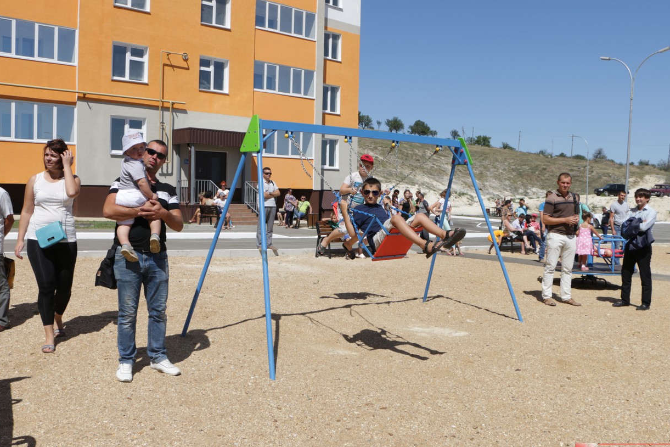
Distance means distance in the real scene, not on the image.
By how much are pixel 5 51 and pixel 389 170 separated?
5044 centimetres

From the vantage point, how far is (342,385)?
533 centimetres

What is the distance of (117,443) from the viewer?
404 centimetres

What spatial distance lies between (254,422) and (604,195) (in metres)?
68.2

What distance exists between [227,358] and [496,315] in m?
4.10

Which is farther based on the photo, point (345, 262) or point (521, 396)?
point (345, 262)

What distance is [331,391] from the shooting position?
5149mm

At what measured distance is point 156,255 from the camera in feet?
17.2

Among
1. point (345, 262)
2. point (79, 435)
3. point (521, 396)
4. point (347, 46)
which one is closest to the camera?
point (79, 435)

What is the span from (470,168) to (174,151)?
19.2 meters

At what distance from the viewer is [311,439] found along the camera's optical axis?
4.19 meters

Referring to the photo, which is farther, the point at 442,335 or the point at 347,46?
the point at 347,46

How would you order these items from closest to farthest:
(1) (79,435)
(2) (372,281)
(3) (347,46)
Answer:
1. (1) (79,435)
2. (2) (372,281)
3. (3) (347,46)

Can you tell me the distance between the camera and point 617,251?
12020 mm

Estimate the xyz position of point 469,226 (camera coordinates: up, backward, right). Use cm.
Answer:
(-16, -3179, 711)

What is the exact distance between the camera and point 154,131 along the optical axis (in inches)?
962

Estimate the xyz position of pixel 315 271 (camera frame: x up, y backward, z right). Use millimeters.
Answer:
(-931, -11736, -381)

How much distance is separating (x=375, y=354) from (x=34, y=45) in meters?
20.6

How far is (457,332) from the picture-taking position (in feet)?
24.5

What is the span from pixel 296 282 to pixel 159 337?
5.02 metres

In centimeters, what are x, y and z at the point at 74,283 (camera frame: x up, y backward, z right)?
(-88, -909, -386)

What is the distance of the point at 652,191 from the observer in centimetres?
6214

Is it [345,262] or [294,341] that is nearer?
[294,341]
